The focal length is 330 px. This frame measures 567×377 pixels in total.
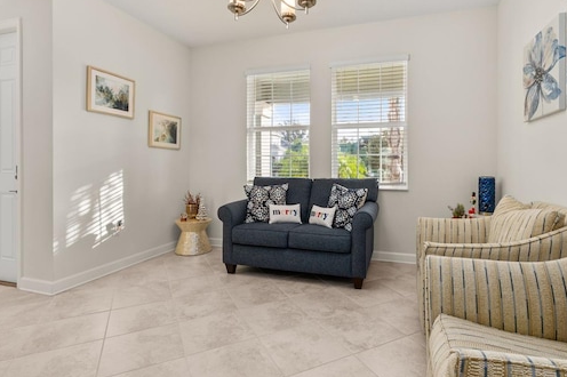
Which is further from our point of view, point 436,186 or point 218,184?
point 218,184

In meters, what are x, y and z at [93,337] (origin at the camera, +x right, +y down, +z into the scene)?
(-1.19, 0.94, 2.19)

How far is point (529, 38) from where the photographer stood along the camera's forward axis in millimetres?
2387

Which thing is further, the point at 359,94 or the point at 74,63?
the point at 359,94

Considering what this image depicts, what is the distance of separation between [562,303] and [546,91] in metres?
1.57

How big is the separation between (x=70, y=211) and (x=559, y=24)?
4.06 metres

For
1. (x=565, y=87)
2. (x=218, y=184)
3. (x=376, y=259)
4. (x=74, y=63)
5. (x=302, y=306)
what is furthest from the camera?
(x=218, y=184)

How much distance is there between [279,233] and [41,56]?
2624mm

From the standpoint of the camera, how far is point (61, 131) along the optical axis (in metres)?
3.01

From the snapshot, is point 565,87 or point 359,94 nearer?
point 565,87

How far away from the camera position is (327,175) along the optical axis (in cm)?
396

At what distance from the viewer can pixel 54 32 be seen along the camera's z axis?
292cm

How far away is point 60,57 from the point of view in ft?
9.75

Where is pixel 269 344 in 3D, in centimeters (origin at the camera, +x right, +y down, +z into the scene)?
(-8, 95, 204)

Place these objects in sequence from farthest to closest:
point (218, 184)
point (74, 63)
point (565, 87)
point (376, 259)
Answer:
point (218, 184)
point (376, 259)
point (74, 63)
point (565, 87)

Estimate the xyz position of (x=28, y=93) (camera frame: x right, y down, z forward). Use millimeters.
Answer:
(-2267, -858, 3033)

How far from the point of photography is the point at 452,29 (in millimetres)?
3371

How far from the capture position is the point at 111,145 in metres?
3.52

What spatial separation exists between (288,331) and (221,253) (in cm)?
221

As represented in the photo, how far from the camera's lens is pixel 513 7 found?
2739 millimetres

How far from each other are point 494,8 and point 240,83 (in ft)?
10.0

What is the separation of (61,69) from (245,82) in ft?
6.65

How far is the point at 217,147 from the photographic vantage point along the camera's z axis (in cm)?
455
